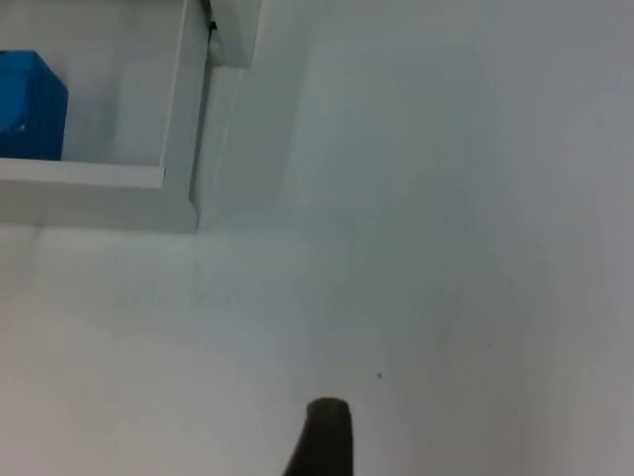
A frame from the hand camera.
Is the point at (63, 468) nearer the camera than the point at (66, 89) is? (yes/no)

yes

From the camera, how far is the point at (561, 226) (inches)? Number only.

16.2

In three-dimensional space, how far apart are the point at (561, 226) and the point at (129, 349) (inches)? Number only.

10.3

